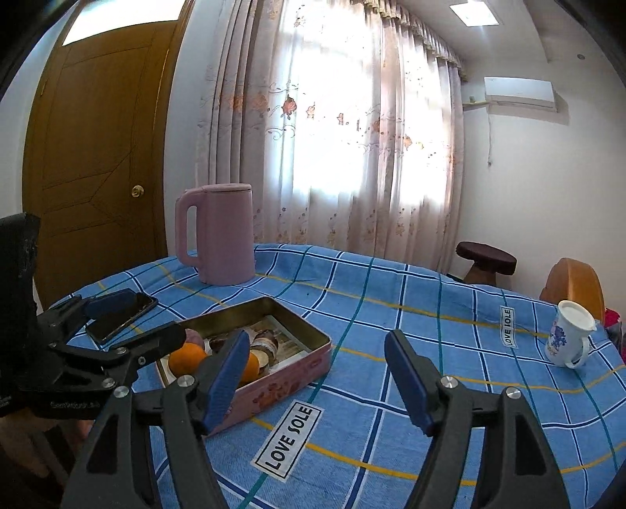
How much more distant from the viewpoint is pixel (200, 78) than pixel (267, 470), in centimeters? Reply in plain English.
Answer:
Around 57.6 cm, I think.
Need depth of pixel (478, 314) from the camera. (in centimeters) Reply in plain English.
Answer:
The camera is 37.7 cm from pixel (478, 314).
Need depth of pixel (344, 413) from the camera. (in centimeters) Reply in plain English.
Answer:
Depth: 22.4 cm.
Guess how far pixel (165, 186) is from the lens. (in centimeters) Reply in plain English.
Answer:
Looks like 91.5 cm.
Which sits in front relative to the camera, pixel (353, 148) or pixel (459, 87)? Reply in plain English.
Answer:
I'd say pixel (353, 148).
